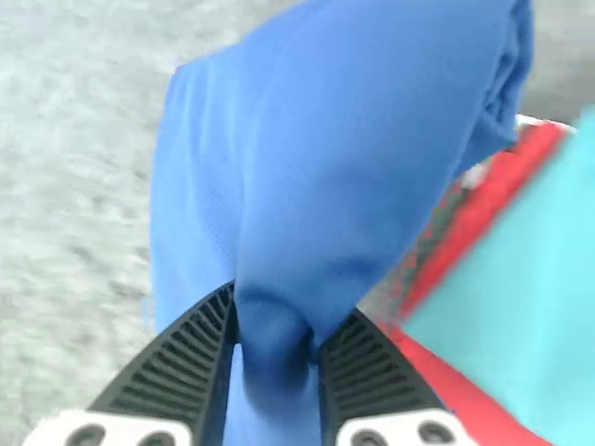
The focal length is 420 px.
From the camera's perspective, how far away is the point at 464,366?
0.214 metres

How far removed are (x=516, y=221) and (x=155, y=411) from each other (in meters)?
0.190

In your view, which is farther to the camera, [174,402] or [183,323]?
[183,323]

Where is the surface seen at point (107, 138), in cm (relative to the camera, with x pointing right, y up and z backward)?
(-12.2, 5.2, -25.8)

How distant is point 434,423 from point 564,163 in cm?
17.8

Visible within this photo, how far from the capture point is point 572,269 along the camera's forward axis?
0.193 m

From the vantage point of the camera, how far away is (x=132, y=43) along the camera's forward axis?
0.253 meters

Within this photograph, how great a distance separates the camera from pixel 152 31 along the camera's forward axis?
0.252 metres

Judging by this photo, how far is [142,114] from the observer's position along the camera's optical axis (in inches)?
10.11

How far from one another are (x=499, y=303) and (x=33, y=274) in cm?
27.4

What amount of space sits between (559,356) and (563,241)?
0.054 meters

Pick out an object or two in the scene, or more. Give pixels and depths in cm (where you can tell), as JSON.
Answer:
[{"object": "red shirt", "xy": [465, 233], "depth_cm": 22.3}, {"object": "teal shirt", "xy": [521, 297], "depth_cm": 20.0}, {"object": "blue shirt", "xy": [325, 177]}]

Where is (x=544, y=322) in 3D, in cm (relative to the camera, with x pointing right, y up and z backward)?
(11.0, -4.6, -19.5)

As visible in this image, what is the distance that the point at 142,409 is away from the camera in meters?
0.081

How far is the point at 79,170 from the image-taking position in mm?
260

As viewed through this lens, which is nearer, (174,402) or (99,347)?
(174,402)

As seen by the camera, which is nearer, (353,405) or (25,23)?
(353,405)

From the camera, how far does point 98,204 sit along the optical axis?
0.262 m
